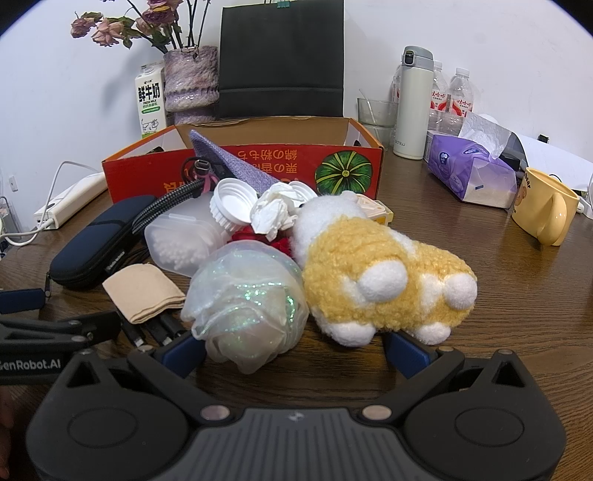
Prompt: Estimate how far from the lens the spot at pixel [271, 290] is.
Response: I'd say 115 millimetres.

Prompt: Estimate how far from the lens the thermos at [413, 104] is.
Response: I'd say 413 millimetres.

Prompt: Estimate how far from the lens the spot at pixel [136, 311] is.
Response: I'd say 150 millimetres.

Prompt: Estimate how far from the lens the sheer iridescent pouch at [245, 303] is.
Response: I'd say 108 millimetres.

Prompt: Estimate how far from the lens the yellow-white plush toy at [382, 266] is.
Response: I'd say 112 millimetres.

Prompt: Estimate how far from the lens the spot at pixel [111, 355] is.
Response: I'd say 138 millimetres.

